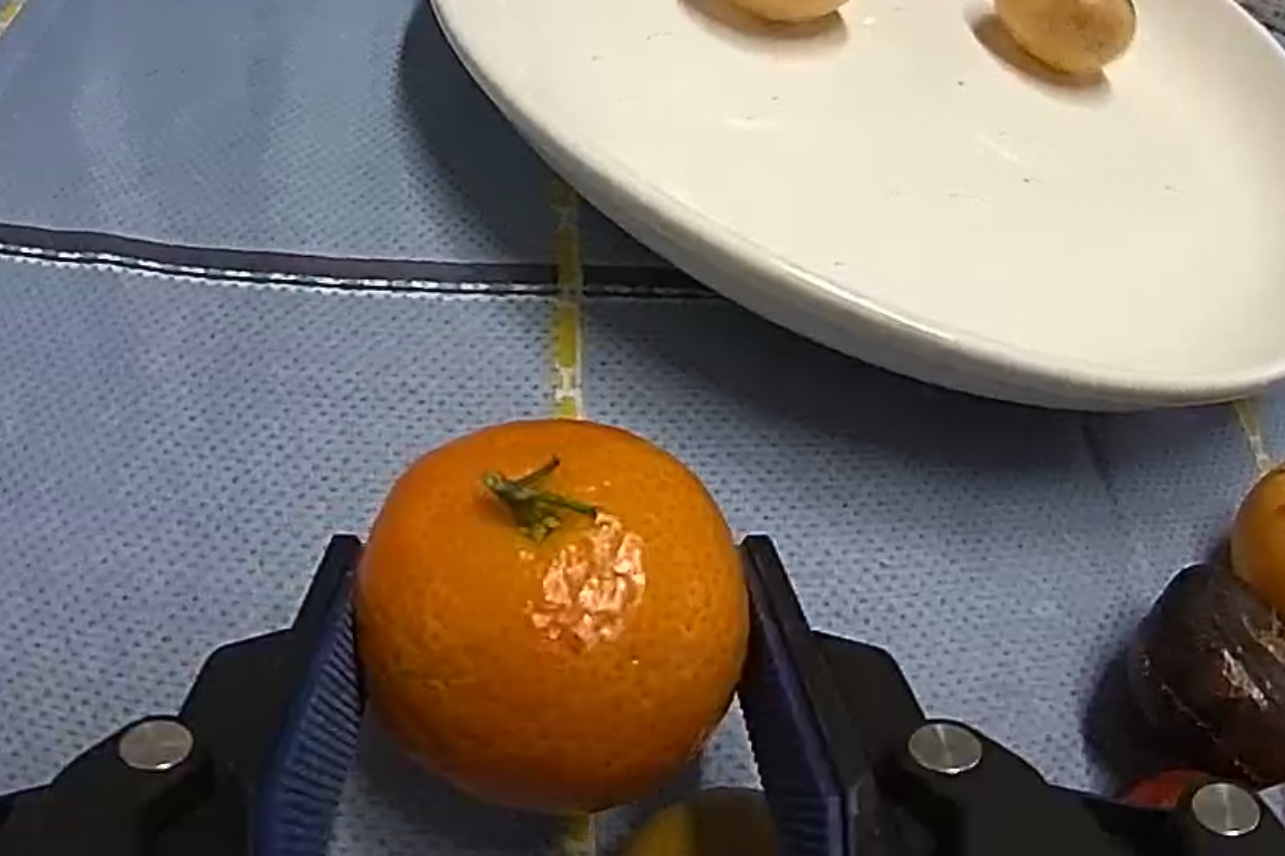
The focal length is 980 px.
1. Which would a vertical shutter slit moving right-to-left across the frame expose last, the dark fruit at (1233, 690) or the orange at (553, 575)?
The orange.
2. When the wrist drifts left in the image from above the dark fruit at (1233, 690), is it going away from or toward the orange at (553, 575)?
Toward.
